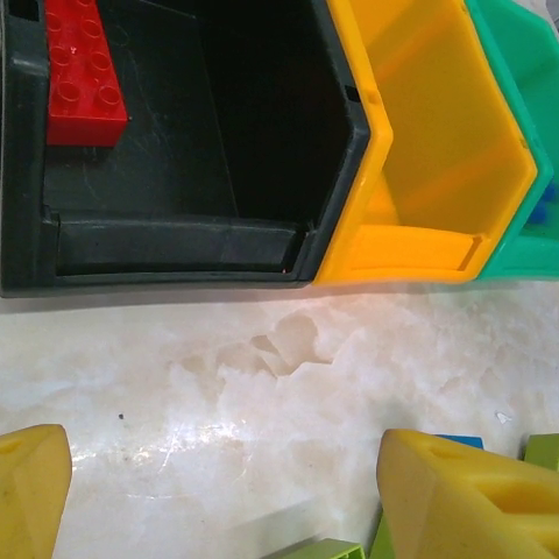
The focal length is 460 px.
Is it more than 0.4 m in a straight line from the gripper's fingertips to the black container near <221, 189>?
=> No.
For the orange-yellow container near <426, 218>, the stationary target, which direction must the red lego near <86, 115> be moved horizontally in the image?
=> right
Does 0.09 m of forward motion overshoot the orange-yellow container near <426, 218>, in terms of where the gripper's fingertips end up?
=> No.
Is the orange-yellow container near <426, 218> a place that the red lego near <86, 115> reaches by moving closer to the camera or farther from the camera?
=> farther
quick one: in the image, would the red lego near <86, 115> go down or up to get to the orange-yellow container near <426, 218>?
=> down
